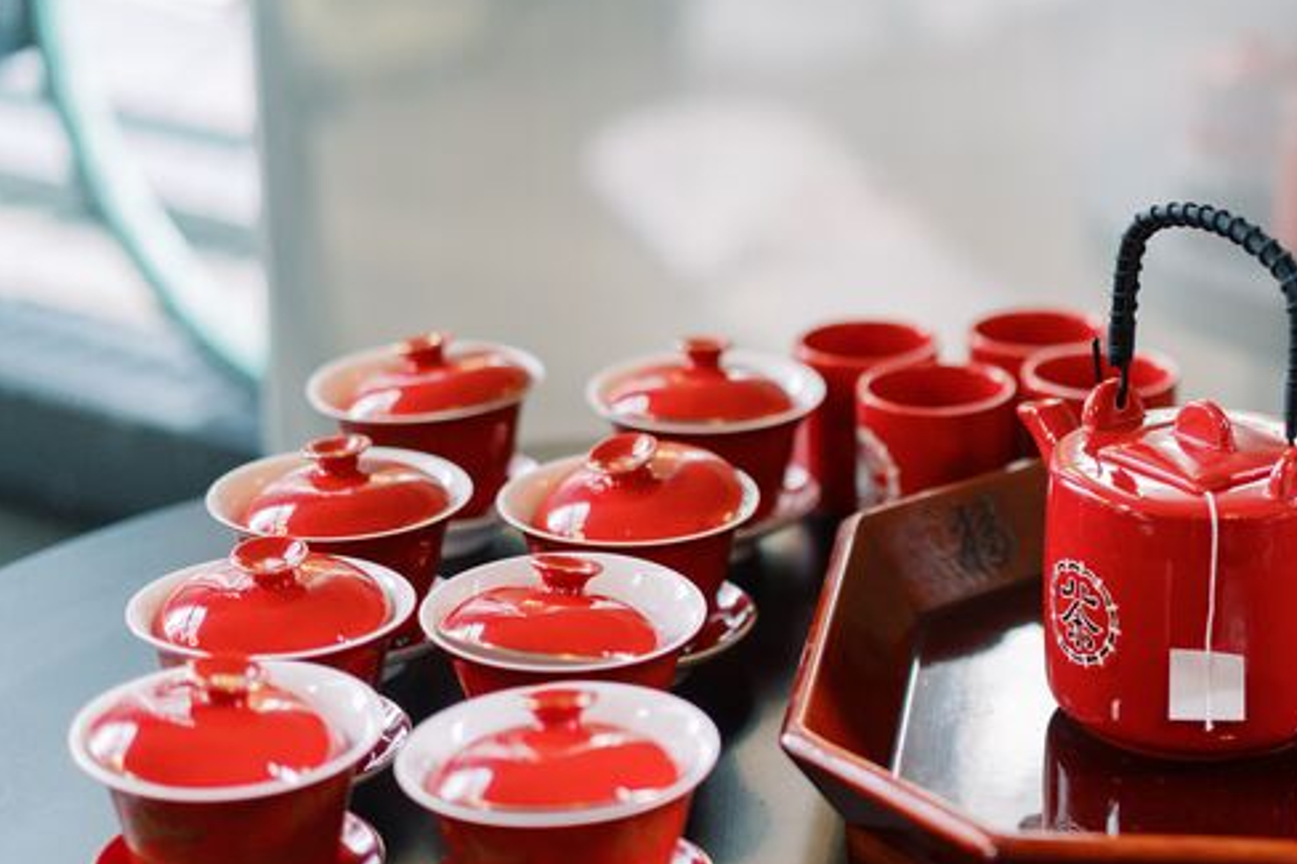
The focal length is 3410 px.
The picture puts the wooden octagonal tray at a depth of 116.3cm.
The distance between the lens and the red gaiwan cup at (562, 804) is 107.1cm.
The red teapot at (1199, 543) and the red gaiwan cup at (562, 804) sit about 23.7cm from each other.
